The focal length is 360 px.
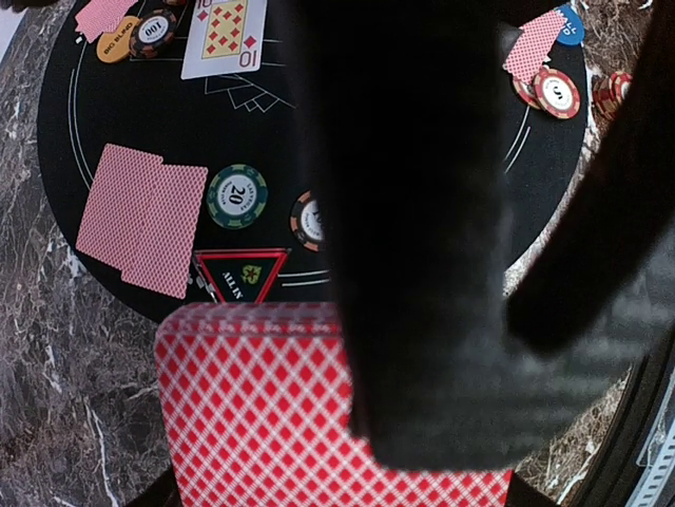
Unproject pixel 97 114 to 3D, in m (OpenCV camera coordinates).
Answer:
(-0.192, -0.116, 0.243)

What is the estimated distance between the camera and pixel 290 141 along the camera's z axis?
23.1 cm

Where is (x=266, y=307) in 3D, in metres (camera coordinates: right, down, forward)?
(-0.011, 0.009, 0.062)

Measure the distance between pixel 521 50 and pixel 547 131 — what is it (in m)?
0.066

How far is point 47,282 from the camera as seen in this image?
248 mm

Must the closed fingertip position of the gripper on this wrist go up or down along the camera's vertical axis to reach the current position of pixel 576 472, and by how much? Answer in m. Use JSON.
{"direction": "down", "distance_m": 0.126}

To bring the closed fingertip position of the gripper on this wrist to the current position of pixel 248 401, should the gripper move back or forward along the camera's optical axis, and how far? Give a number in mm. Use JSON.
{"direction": "back", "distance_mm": 38}

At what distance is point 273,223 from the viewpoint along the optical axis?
0.755 ft

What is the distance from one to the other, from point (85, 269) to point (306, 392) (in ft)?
0.882

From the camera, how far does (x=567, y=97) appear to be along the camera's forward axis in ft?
0.675

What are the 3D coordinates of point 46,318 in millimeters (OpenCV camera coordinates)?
(-247, 56, 248)

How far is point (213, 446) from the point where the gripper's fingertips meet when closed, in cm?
4.8

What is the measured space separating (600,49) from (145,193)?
15.32 inches

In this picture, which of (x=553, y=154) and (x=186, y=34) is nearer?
(x=553, y=154)

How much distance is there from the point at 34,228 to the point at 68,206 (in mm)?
52

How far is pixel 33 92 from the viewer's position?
25.4 cm

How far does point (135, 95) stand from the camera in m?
0.240

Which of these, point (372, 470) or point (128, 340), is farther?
point (128, 340)

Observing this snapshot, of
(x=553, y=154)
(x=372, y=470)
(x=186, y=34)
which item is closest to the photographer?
(x=372, y=470)

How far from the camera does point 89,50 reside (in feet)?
0.806

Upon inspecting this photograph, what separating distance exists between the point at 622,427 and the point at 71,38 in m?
0.616

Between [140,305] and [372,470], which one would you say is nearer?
[372,470]

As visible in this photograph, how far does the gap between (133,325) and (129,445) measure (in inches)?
4.21

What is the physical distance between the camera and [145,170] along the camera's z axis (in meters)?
0.236

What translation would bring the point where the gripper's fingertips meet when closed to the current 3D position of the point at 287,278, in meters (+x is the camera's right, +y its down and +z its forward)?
(-0.028, -0.039, 0.136)

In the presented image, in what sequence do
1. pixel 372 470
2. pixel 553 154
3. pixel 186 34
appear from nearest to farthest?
pixel 372 470 < pixel 553 154 < pixel 186 34

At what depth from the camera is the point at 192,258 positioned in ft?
0.754
